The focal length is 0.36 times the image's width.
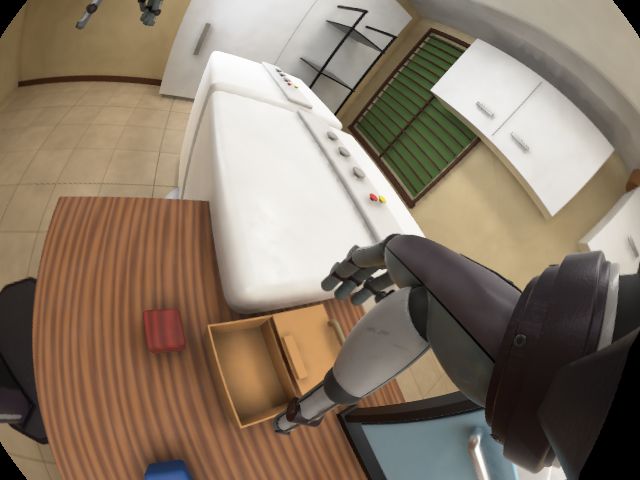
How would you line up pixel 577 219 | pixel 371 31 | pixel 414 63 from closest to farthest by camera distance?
pixel 577 219
pixel 371 31
pixel 414 63

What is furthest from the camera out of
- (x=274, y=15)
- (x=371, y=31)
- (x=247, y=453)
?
(x=371, y=31)

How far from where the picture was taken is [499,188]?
5.678ft

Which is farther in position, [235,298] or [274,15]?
[274,15]

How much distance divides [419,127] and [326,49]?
1.464 meters

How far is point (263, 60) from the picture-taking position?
188.8cm

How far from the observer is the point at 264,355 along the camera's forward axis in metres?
0.296

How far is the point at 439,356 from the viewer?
0.194 ft

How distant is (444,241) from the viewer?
2.236 meters

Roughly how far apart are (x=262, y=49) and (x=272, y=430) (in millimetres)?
2801

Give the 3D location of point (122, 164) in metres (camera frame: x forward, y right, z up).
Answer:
(1.096, -1.364, 0.521)

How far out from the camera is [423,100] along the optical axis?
2.291 meters

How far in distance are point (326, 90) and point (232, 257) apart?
2.951 meters

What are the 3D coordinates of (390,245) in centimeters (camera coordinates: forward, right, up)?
(11.7, 3.7, -0.3)

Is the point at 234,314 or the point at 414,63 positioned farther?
the point at 414,63

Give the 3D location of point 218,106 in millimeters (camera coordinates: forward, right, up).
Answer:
(516, -282, 371)

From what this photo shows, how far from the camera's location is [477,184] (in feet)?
6.286

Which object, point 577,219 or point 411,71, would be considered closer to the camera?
point 577,219

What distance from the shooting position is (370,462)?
0.778 ft

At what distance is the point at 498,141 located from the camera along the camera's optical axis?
1.391 metres

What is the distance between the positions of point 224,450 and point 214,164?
1.564 feet

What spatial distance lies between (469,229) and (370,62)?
2383 mm

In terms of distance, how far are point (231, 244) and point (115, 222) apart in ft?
0.706
